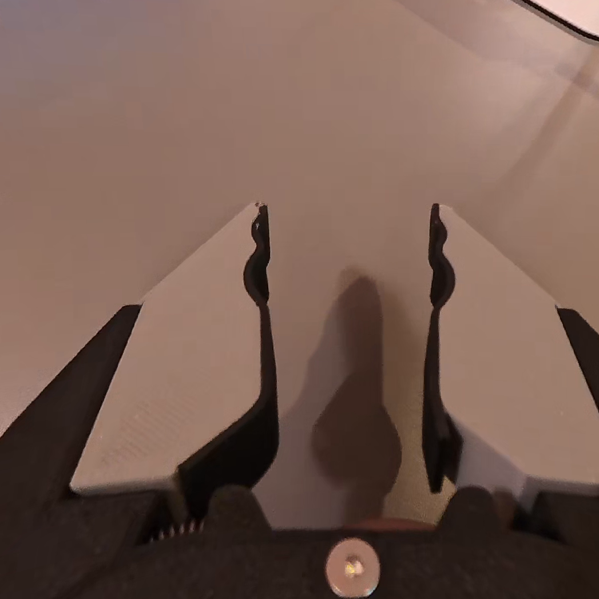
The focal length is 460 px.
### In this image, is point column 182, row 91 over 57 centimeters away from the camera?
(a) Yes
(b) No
(b)

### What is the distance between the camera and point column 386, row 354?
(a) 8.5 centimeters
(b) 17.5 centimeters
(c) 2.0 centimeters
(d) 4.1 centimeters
(b)

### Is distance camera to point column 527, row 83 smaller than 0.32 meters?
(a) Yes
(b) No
(a)

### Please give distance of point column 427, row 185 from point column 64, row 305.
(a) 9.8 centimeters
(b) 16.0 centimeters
(b)

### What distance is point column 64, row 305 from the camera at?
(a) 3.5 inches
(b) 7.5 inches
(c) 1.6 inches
(b)

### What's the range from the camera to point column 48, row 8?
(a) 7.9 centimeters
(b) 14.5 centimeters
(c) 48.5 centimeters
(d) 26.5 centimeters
(d)

